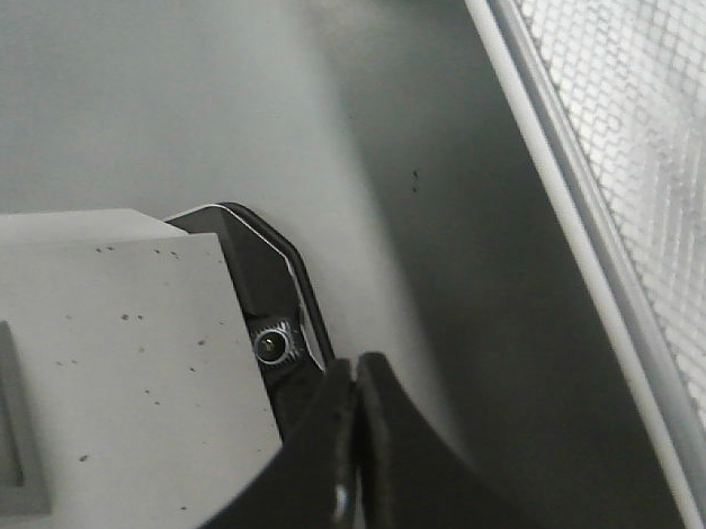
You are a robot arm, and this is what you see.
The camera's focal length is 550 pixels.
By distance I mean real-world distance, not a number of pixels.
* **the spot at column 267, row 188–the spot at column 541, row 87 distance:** 804 millimetres.
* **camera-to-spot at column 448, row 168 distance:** 955 millimetres.
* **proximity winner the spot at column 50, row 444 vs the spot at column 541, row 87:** The spot at column 541, row 87.
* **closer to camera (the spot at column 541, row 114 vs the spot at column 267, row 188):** The spot at column 541, row 114.
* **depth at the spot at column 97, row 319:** 556 millimetres.
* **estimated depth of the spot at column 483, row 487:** 67 millimetres.
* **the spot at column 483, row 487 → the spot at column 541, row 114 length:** 193 millimetres.
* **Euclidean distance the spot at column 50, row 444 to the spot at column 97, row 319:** 127 millimetres.
